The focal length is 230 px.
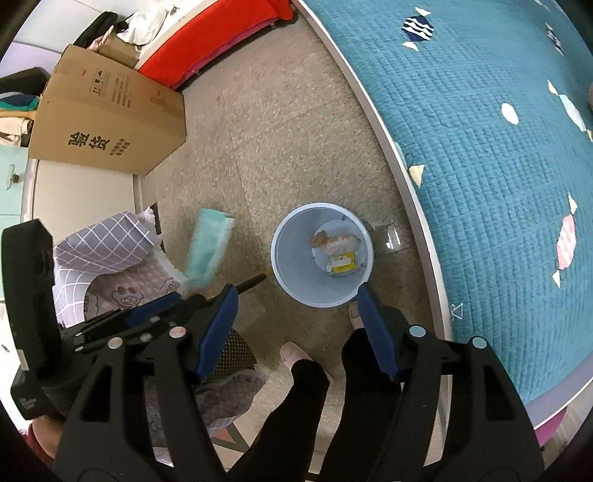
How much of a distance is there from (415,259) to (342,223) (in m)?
0.28

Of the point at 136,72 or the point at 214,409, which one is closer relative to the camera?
the point at 214,409

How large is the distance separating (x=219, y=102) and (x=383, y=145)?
929 mm

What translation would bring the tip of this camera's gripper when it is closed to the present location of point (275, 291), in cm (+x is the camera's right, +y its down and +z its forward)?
(-9.0, 20.8, 73.8)

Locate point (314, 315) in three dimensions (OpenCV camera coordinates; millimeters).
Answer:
(61, 324, 814)

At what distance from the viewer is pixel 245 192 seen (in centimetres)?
91.6

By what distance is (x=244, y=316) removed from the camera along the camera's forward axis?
0.92m

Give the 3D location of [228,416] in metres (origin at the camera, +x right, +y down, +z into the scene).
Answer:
(-0.196, 0.532, 0.464)

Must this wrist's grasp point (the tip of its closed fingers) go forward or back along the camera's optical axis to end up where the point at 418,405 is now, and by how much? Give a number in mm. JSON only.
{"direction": "back", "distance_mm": 87}

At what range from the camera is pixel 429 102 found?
0.29 metres

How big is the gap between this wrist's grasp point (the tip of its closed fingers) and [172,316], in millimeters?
93

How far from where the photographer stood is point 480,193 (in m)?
0.26

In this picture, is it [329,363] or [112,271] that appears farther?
[329,363]

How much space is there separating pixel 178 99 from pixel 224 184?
662 mm

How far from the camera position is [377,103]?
1.102ft

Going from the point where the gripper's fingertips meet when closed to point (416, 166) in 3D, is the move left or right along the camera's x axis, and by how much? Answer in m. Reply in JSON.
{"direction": "right", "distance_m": 0.181}

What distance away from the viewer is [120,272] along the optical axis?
1.144 ft

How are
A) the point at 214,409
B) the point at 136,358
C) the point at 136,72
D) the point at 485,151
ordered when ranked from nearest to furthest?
the point at 136,358 < the point at 485,151 < the point at 214,409 < the point at 136,72

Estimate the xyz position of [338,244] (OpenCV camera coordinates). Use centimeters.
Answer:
(13.5, 5.0, 75.2)

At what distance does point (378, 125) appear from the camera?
14.88 inches

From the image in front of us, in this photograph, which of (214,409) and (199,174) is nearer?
(214,409)

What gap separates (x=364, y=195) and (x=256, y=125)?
54.7 centimetres

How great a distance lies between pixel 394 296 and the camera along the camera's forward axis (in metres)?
0.71

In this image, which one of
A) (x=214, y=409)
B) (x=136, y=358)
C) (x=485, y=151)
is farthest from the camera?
(x=214, y=409)

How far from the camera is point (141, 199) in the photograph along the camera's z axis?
3.907 feet

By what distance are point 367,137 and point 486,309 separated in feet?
2.21

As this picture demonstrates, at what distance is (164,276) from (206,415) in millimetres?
397
